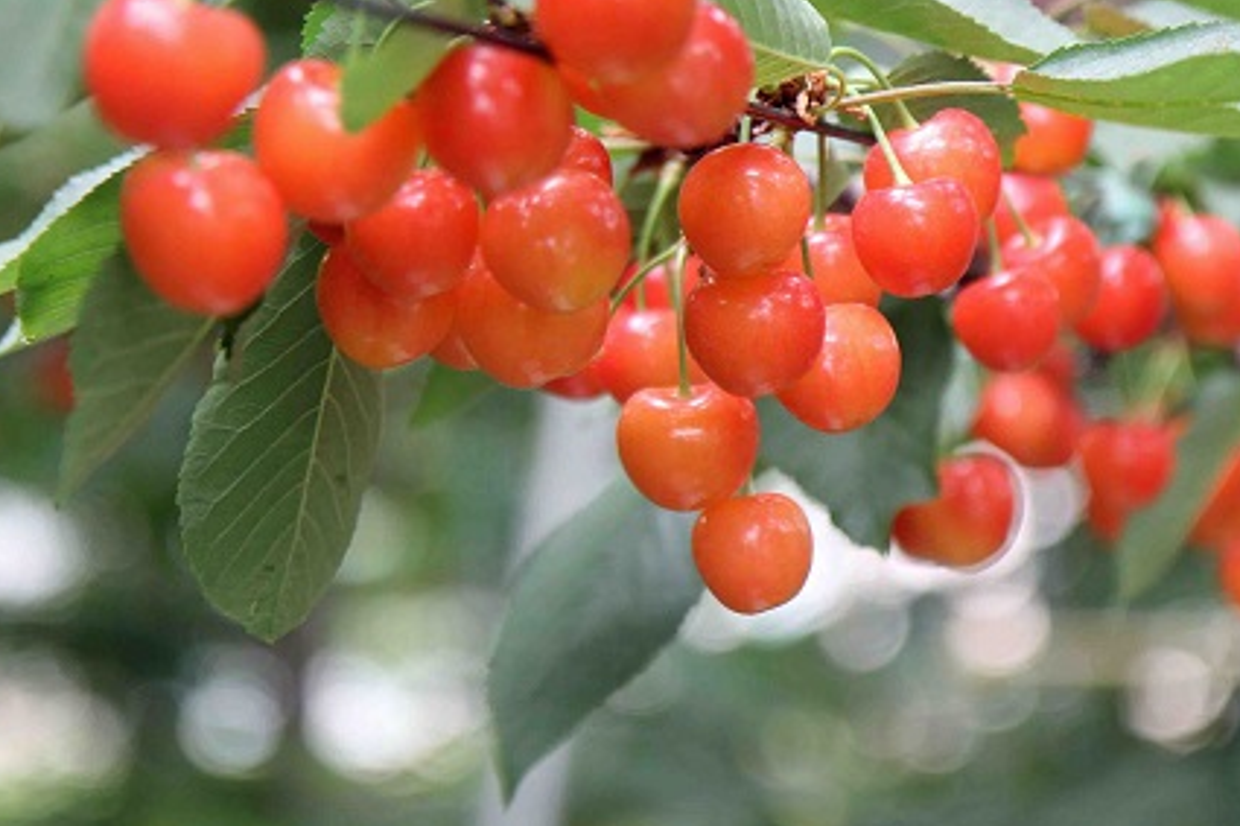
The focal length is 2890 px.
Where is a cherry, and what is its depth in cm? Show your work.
Pixel: (681, 89)
Edge pixels: (608, 118), (754, 56)
Apparent span = √((754 - 608)² + (118 - 56)²) = 159 px
Real span ≈ 1.9 cm
Distance from the camera = focal length × real span / apparent span = 2890 × 1.9 / 159 = 34.5 cm
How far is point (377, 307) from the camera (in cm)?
37.0
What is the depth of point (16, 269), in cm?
40.0
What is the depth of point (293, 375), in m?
0.40
